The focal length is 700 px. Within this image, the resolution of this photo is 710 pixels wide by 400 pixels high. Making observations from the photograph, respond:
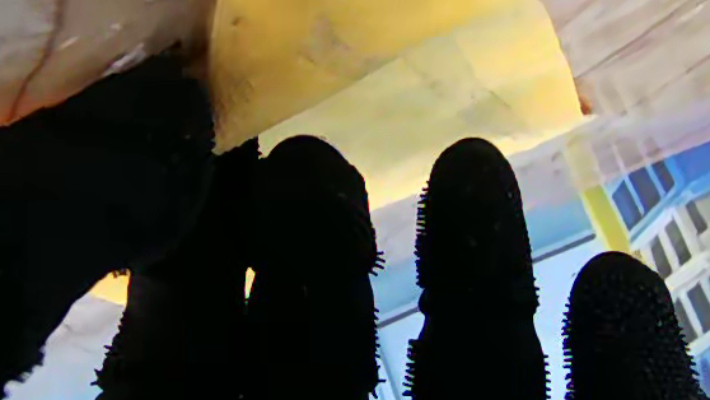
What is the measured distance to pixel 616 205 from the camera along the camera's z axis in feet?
1.196

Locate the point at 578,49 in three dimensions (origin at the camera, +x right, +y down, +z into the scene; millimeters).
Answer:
(47, -32, 151)

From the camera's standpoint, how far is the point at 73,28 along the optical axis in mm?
84

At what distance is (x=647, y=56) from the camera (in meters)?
0.173

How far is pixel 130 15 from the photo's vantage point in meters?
0.085

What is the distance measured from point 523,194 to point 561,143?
3.26 inches

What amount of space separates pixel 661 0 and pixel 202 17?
9.4cm

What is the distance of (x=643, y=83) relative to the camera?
196mm

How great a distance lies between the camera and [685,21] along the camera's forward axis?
0.512 ft

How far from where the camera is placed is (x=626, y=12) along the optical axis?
0.139 meters

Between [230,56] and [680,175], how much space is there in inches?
11.69

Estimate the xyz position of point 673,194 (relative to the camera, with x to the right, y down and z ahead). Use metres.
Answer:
(0.150, -0.004, 0.347)

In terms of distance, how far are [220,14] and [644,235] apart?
1.009 ft

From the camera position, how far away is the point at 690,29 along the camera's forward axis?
16.3 centimetres

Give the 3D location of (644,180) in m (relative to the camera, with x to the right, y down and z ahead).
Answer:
(0.141, -0.011, 0.356)

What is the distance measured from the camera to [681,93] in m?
0.220
